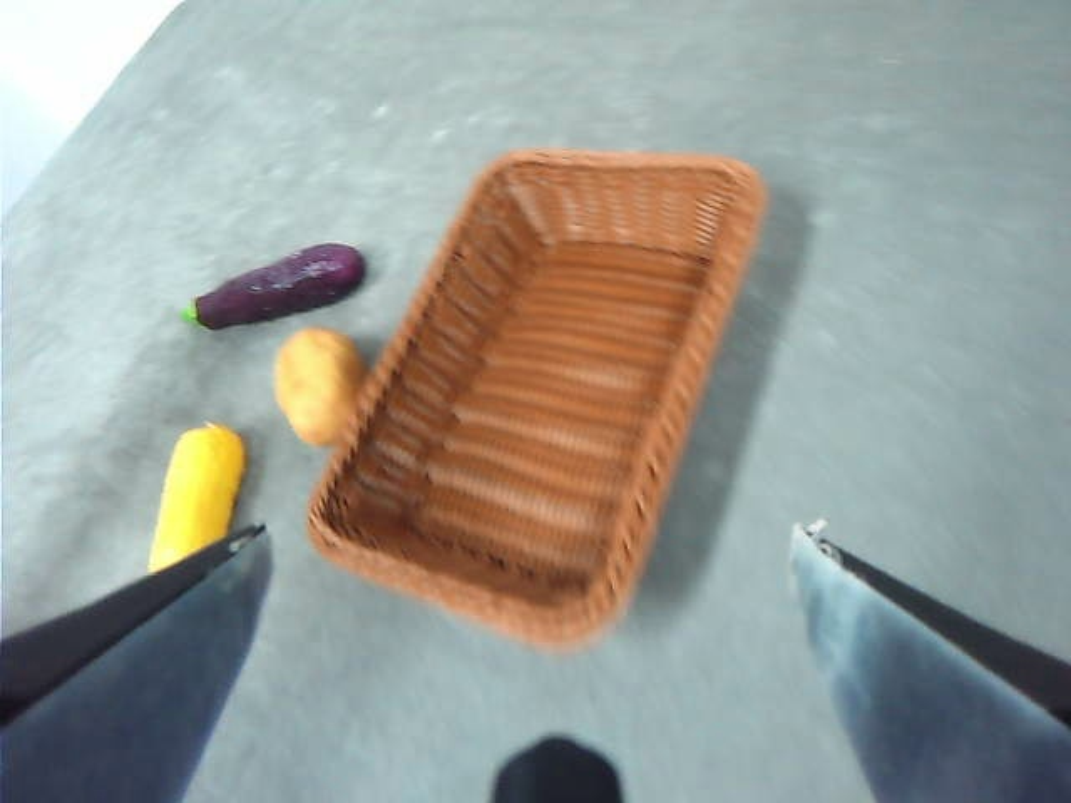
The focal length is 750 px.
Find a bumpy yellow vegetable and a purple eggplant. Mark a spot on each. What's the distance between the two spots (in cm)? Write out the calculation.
Bumpy yellow vegetable: at (206, 467), depth ≈ 49.9 cm
Purple eggplant: at (313, 276), depth ≈ 56.4 cm
Offset across the image ≈ 14.5 cm
Depth offset = 56.4 − 49.9 = 6.5 cm
Distance = √(offset across the image² + depth offset²) = √(14.5² + 6.5²) = 15.9 cm
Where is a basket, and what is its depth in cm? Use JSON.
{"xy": [496, 480], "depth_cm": 45.8}
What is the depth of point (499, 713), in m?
0.40
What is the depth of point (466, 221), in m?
0.47
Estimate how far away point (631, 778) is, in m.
0.09
